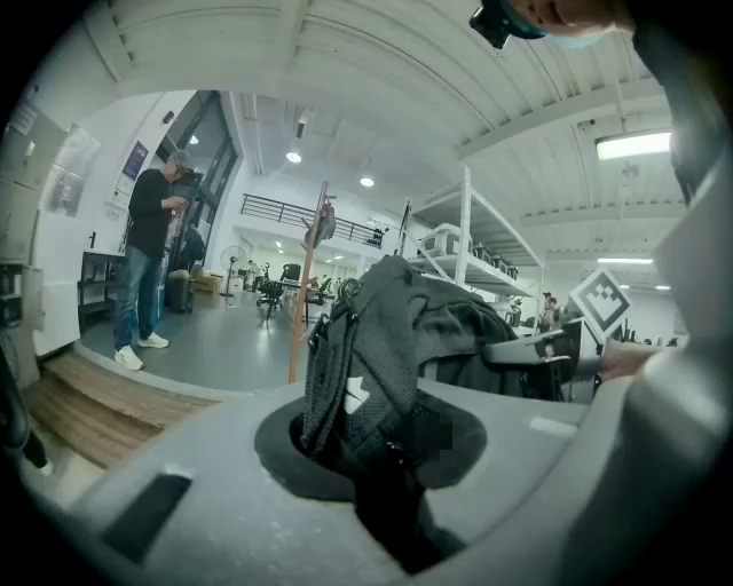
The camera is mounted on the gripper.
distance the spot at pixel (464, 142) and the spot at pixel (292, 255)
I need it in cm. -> 664.4 cm
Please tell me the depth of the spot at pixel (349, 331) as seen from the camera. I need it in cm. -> 8.8 cm
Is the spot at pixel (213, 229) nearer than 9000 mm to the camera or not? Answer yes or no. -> yes
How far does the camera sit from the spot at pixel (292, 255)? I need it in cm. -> 665.3 cm
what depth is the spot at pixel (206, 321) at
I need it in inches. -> 80.3 in
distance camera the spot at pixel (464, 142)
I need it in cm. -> 136.6 cm
